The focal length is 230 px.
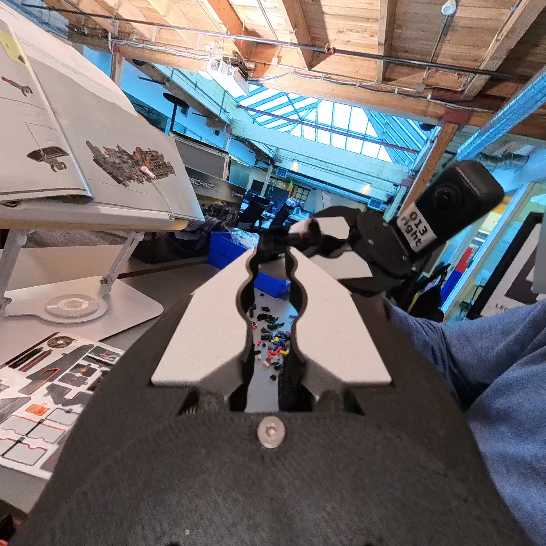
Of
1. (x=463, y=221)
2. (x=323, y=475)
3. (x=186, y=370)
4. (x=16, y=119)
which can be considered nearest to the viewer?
(x=323, y=475)

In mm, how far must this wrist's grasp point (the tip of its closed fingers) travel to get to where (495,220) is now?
5370

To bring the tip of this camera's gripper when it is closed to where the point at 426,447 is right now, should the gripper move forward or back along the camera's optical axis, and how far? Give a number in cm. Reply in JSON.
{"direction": "back", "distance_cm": 10.2}

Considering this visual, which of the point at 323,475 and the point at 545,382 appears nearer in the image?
the point at 323,475

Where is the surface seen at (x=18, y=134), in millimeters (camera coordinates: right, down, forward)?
(-241, -131, 216)

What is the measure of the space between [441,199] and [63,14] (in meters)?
8.632

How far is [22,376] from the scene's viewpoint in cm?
24.2

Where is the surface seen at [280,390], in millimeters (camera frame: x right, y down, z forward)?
(11, 174, 338)

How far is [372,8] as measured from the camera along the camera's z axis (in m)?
2.776

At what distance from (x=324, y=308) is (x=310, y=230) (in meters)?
0.080

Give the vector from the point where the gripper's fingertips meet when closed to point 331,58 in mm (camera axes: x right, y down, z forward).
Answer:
(961, -3517, 3615)

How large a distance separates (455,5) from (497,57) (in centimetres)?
75.6

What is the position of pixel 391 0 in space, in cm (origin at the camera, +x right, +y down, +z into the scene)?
(124.3, -285.5, 239.9)

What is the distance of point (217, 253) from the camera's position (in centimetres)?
73.1

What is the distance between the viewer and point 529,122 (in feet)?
9.437

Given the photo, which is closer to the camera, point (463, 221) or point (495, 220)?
point (463, 221)

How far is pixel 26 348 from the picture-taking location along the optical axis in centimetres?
27.0

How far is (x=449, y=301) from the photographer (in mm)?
3751

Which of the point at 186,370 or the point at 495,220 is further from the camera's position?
the point at 495,220

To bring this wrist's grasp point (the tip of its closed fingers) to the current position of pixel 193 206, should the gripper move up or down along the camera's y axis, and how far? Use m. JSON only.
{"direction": "up", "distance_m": 0.123}

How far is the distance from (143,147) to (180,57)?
6.227 meters

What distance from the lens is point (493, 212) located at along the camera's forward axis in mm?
3858

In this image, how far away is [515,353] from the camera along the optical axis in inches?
11.63

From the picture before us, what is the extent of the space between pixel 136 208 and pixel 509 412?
0.526 m

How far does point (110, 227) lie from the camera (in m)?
0.306

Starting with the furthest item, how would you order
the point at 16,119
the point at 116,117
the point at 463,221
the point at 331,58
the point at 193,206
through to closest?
the point at 331,58 > the point at 193,206 > the point at 116,117 > the point at 16,119 > the point at 463,221

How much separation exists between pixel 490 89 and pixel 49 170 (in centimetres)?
484.9
